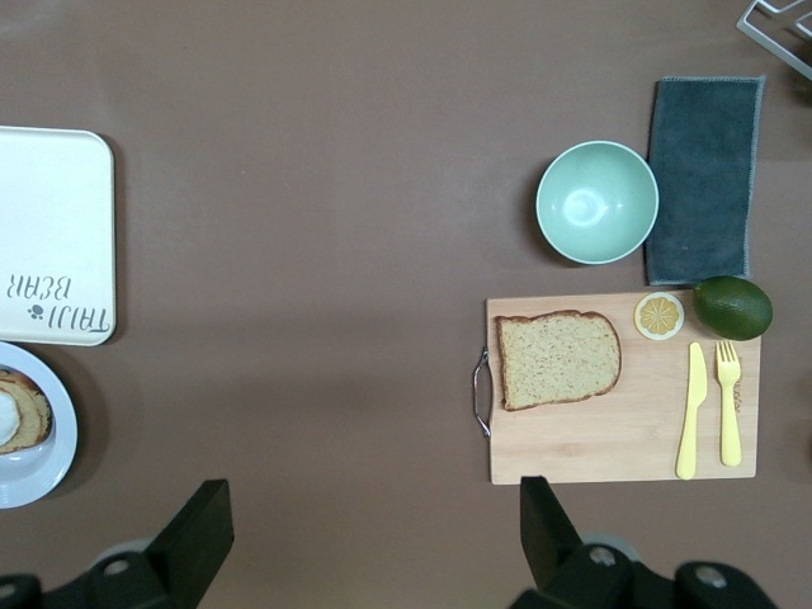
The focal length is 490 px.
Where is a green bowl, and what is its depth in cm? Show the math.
Location: (599, 197)
Endpoints: (597, 141), (597, 263)
Span in pixels = 263 - 141 = 122 px
True span ~ 13.5 cm
Depth = focal length * true span / span in pixels = 490 * 13.5 / 122 = 54.2 cm
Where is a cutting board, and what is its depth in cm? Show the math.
Location: (615, 437)
Endpoints: (492, 390), (758, 383)
Span in pixels = sqrt((758 - 492)**2 + (390 - 383)**2) = 266 px
True span ~ 32.7 cm
Depth = focal length * true span / span in pixels = 490 * 32.7 / 266 = 60.2 cm
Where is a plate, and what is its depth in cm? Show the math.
Location: (57, 234)
Endpoints: (57, 130), (57, 343)
Span in pixels = 343 - 130 = 213 px
True span ~ 26.6 cm
Depth = focal length * true span / span in pixels = 490 * 26.6 / 213 = 61.2 cm
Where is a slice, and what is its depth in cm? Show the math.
Location: (562, 354)
Endpoints: (502, 364), (621, 352)
Span in pixels = sqrt((621 - 502)**2 + (364 - 352)**2) = 120 px
True span ~ 14.5 cm
Depth = focal length * true span / span in pixels = 490 * 14.5 / 120 = 59.2 cm
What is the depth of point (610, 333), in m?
0.593
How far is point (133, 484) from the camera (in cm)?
64.7
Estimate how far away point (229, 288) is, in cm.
61.4
